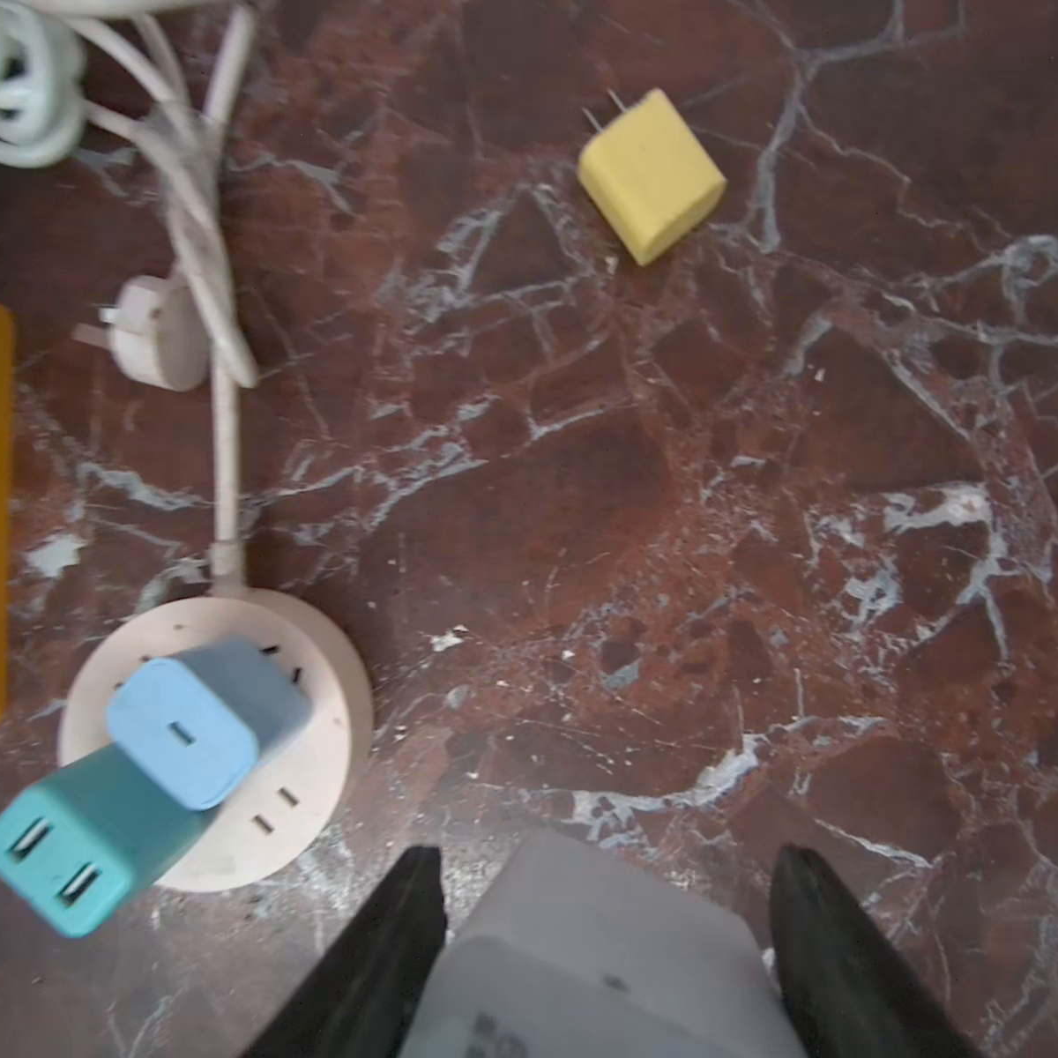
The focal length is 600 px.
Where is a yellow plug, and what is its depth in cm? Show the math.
Location: (651, 178)
Edges: (600, 210), (696, 140)
Apparent size = √((696 - 600)² + (210 - 140)²) = 119 px
Real size ≈ 4.4 cm
Distance = focal length · real size / apparent size = 600 · 4.4 / 119 = 22.2 cm
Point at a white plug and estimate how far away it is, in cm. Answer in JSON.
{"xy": [157, 332], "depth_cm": 21.0}
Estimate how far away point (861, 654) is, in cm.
26.8
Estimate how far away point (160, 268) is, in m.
0.24
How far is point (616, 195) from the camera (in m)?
0.23
